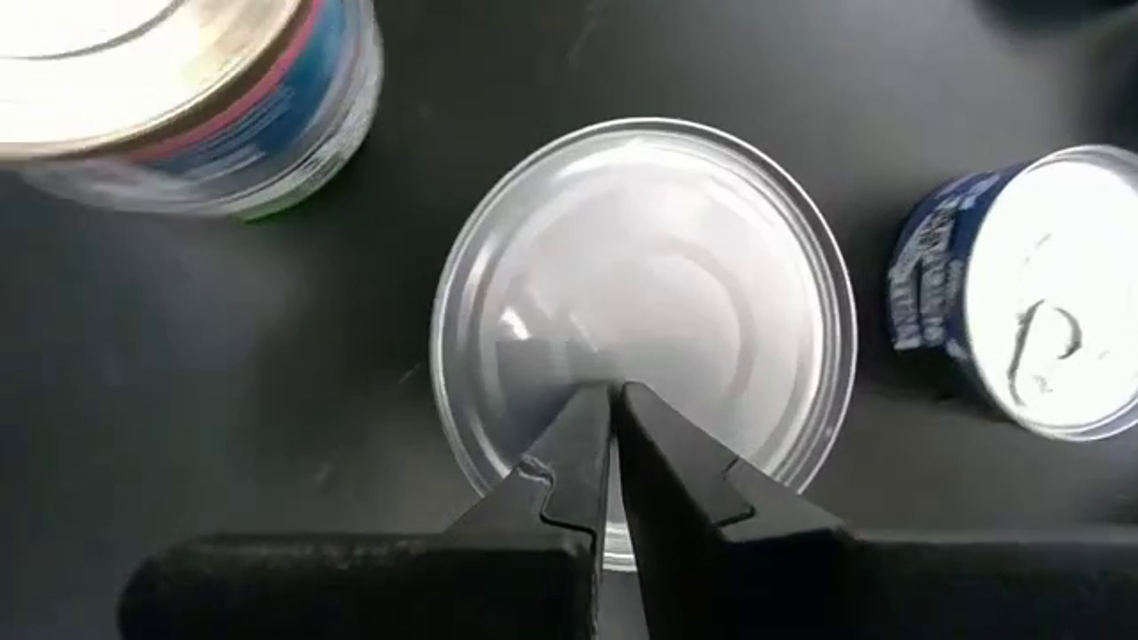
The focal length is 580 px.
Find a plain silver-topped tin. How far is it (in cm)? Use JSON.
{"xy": [646, 269], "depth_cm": 12.1}
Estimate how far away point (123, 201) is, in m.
0.118
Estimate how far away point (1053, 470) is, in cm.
20.5
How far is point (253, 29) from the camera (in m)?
0.085
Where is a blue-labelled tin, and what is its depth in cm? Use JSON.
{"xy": [1014, 281], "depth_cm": 16.2}
